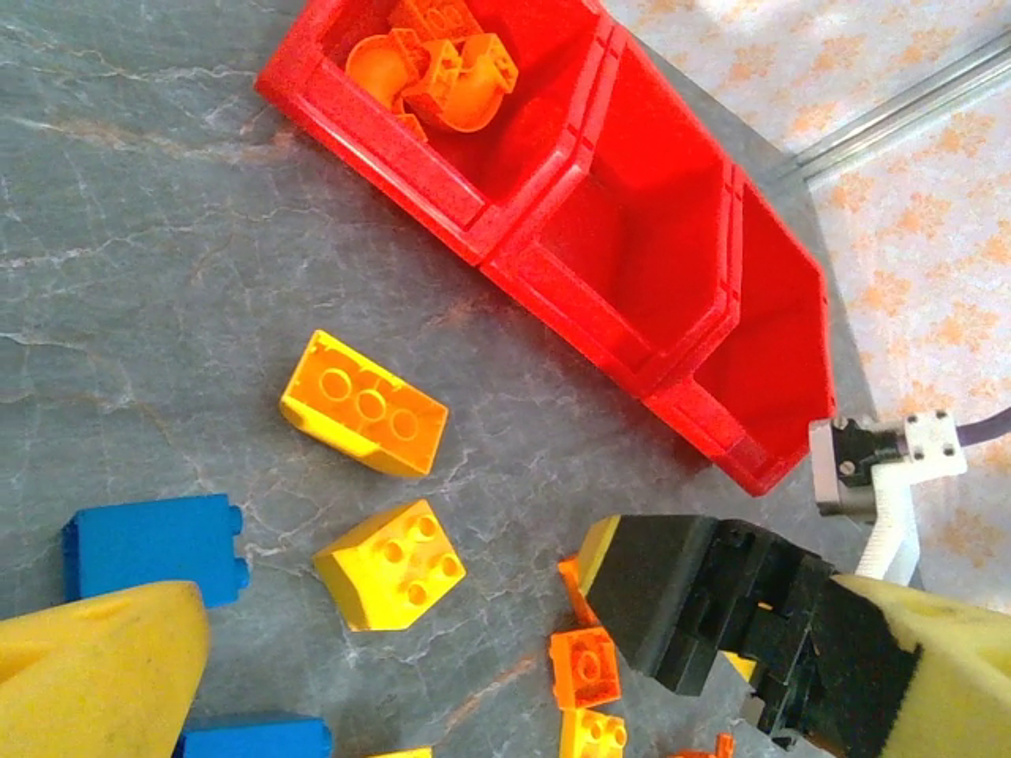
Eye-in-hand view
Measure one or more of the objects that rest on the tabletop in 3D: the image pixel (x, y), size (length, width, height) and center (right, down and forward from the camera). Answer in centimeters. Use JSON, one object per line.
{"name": "yellow toy brick", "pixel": [389, 570], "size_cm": [3.5, 3.1, 4.3], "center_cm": [-4.4, 6.7, 22.1]}

